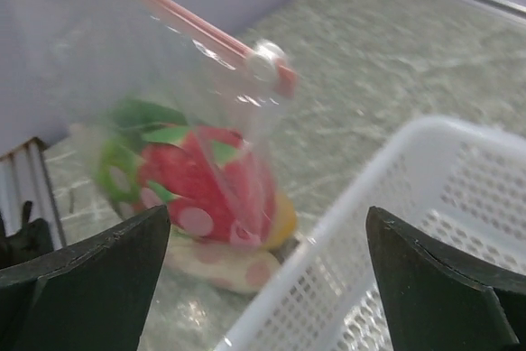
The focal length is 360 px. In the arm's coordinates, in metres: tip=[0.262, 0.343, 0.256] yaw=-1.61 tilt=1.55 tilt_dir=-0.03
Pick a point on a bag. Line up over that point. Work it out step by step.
Bag: at (161, 130)
Spot straight below the gripper: (334, 347)
Offset right in the picture ≈ -0.095 m
Offset up in the picture ≈ 0.110 m
Picture right, in the arm's axes = (cos(yaw), sin(yaw)) = (cos(-1.61), sin(-1.61)) = (-0.039, -0.999)
Picture up, in the arm's axes = (-sin(yaw), cos(yaw)) = (0.999, -0.039)
Move = offset right × picture right + offset up × picture up = -0.095 × (-0.039, -0.999) + 0.110 × (0.999, -0.039) = (0.114, 0.091) m
Target = tip + move = (0.262, 0.343) + (0.114, 0.091) = (0.376, 0.434) m
Length of the move = √(0.114² + 0.091²) = 0.146 m
Already lined up (within 0.02 m)? 0.146 ≥ 0.02, so no
